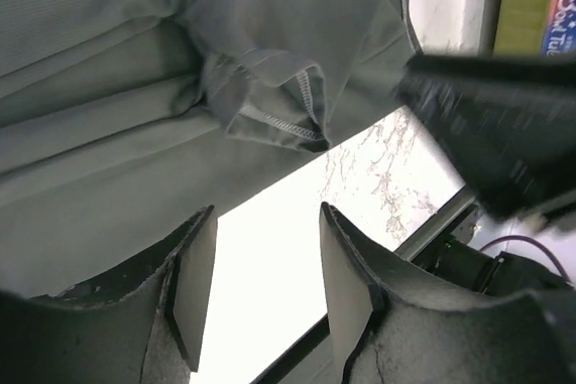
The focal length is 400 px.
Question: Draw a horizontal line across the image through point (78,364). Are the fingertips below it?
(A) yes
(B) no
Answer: B

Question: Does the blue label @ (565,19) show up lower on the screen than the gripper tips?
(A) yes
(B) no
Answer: B

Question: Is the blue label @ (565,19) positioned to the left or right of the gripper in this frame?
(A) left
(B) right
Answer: B

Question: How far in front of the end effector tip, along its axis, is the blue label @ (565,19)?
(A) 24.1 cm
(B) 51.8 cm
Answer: A

